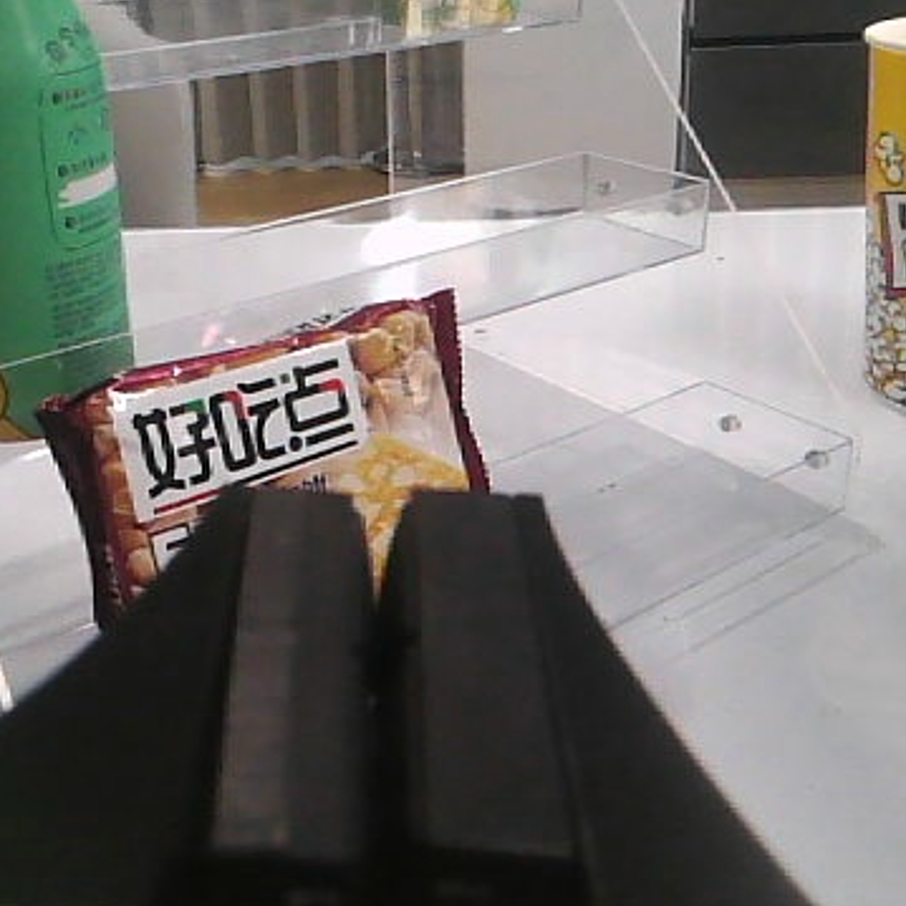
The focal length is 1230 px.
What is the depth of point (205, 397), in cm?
36.0
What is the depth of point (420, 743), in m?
0.078
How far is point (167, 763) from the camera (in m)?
0.073
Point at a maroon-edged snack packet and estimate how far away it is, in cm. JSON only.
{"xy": [344, 405], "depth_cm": 38.5}
